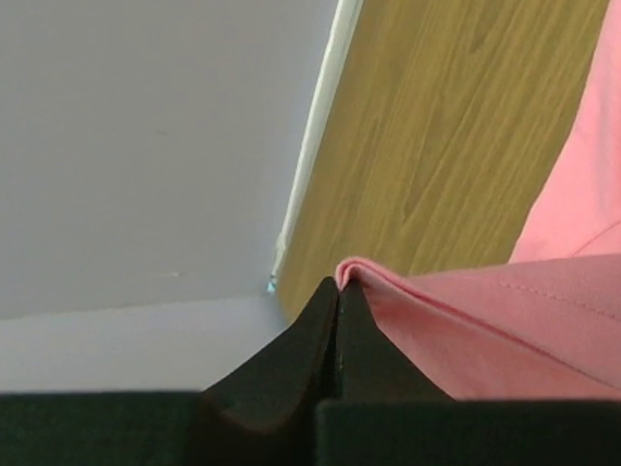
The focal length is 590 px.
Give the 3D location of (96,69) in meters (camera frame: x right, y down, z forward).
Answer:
(-0.163, -0.125, 0.458)

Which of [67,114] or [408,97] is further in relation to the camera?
[67,114]

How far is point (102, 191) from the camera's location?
53.7 cm

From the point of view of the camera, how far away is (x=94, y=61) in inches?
17.88

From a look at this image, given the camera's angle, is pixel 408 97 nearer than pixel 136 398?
No

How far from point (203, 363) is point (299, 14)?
1.160ft

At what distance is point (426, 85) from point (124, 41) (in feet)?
0.773

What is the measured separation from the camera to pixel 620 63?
0.216 meters

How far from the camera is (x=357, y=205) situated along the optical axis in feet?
1.486

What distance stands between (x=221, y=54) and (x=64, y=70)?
11.8 centimetres

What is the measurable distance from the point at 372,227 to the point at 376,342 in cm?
33.7

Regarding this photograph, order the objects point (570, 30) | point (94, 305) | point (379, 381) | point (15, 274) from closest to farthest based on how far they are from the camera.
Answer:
point (379, 381) → point (570, 30) → point (15, 274) → point (94, 305)

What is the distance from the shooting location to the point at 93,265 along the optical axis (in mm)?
591

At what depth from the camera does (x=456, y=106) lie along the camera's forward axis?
33.5 cm

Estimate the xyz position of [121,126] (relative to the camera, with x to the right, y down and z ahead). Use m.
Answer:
(-0.156, -0.089, 0.498)

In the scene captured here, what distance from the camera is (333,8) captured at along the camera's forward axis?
1.569 ft

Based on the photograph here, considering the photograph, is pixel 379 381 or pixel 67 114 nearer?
pixel 379 381

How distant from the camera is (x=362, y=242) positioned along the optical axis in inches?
17.73

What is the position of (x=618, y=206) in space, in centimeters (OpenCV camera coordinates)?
(12.6, -1.1, 22.7)

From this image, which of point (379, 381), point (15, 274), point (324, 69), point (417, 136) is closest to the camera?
point (379, 381)

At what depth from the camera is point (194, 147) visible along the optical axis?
1.752 ft

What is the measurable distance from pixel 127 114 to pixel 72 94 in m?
0.044

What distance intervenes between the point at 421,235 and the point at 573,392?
19.5 centimetres
